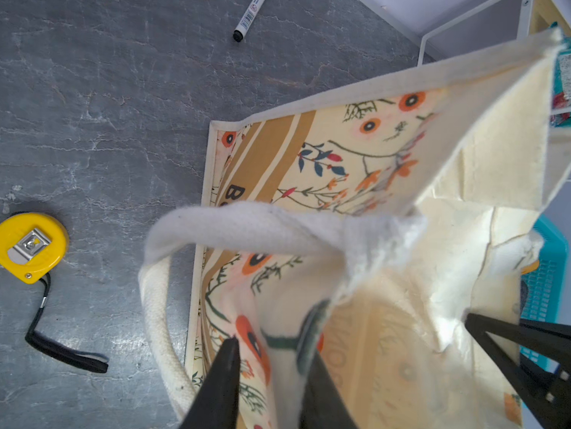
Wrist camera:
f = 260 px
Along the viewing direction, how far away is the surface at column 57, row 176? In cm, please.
Approximately 25 centimeters.
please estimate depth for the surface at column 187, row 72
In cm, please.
Approximately 31 centimeters.
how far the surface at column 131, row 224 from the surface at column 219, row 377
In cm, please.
Approximately 27 centimeters.
